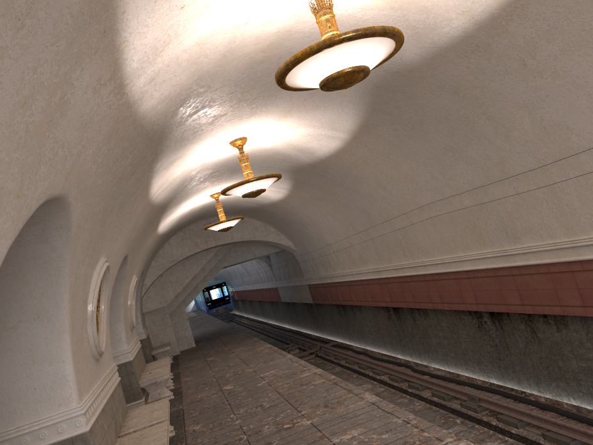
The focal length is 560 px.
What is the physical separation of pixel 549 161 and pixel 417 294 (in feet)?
17.2

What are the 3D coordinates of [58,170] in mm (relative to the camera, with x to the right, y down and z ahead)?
(-1560, -339, 3666)

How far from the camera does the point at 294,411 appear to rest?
7.54 m

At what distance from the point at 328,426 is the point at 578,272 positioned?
3.42 meters

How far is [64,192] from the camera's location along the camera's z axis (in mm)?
4025

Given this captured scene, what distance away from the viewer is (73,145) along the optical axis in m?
3.73

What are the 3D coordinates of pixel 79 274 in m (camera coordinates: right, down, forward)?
(-2.15, 0.52, 5.55)

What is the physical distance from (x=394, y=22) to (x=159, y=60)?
2.40 meters

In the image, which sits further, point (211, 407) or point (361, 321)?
point (361, 321)

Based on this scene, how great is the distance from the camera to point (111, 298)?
1087cm

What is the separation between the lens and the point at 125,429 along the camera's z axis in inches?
280

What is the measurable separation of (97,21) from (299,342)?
17964 millimetres

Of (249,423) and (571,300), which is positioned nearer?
(571,300)

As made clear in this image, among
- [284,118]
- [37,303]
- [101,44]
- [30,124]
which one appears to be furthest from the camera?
[284,118]

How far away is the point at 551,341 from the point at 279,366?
17.3ft

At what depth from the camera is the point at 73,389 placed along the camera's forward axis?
523cm

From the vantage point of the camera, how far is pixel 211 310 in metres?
43.4

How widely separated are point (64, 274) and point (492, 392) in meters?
6.93

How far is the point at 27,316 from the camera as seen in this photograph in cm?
507

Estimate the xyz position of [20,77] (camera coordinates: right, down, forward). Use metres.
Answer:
(-1.23, -0.64, 2.48)

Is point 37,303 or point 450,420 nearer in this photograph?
point 37,303

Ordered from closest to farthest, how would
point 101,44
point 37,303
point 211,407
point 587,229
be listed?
point 101,44, point 37,303, point 587,229, point 211,407

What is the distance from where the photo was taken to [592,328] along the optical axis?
6792mm
